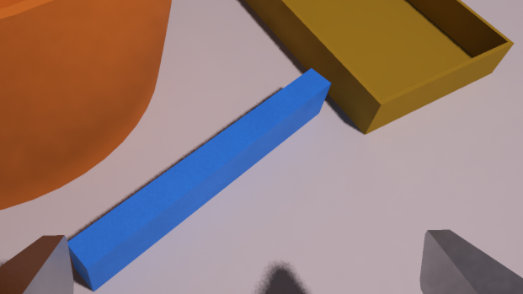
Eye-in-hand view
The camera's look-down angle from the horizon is 54°.
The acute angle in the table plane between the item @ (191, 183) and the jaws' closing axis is 44°.
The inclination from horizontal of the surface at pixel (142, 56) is 83°.
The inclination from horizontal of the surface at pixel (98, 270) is 90°.
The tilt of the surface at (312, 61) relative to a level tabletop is 90°.
